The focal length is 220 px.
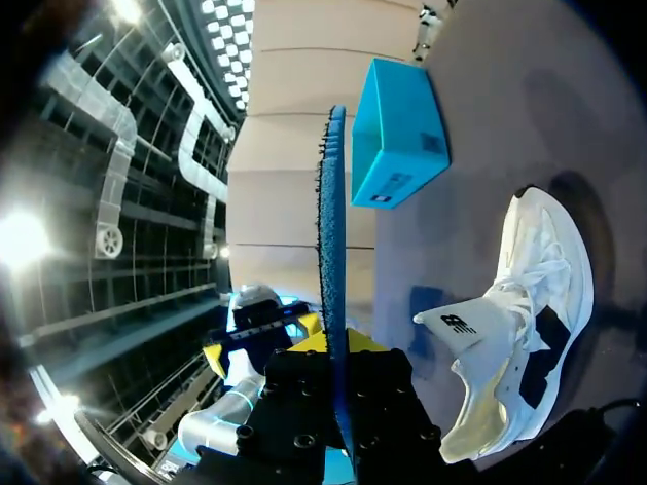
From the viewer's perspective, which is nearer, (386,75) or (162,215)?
(386,75)

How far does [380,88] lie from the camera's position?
355 mm

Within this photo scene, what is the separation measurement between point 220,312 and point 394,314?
7.625 meters

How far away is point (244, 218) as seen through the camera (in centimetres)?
187.6

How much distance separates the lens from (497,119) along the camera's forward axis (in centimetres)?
19.8

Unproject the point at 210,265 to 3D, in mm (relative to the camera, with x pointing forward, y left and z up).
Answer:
(6781, 3945, -767)

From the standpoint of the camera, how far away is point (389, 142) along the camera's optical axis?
0.339m

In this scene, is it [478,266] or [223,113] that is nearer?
[478,266]

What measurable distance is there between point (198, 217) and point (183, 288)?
222.8cm

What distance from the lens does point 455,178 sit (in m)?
0.334

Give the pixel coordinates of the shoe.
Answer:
(532, 304)

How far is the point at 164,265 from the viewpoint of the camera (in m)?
4.670

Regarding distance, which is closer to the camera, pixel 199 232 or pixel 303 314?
pixel 303 314

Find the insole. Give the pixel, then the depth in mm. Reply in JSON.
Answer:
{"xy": [331, 233], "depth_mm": 72}

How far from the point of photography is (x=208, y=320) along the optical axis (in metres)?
6.232

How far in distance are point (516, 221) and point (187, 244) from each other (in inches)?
274.69

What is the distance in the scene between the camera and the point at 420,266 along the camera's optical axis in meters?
0.482

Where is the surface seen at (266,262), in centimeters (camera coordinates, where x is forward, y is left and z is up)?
(195.7, 52.6, -18.3)

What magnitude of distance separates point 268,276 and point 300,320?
1.802 metres
